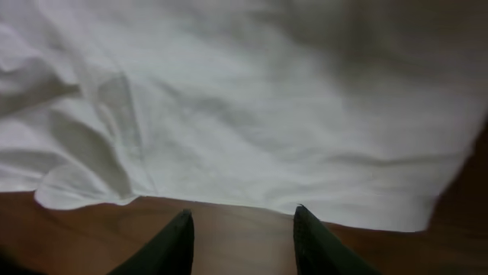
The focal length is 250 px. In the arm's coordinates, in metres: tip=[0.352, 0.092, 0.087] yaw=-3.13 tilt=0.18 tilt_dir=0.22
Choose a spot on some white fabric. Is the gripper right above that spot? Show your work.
White fabric: at (271, 104)
Where the gripper would land: (266, 123)
Error right in the picture ≈ 0.002 m
Error up in the picture ≈ 0.016 m
Picture right, in the arm's axes = (cos(yaw), sin(yaw)) = (cos(-3.13), sin(-3.13)) = (-1.000, -0.012)
Picture up, in the arm's axes = (-sin(yaw), cos(yaw)) = (0.012, -1.000)
Move = error right * picture right + error up * picture up = 0.002 * (-1.000, -0.012) + 0.016 * (0.012, -1.000) = (-0.002, -0.016) m
Goal = tip + move = (0.352, 0.092) + (-0.002, -0.016) = (0.350, 0.076) m
Distance to move = sqrt((-0.002)^2 + (-0.016)^2) = 0.016 m
Lined up (within 0.02 m)? 0.016 < 0.02, so yes
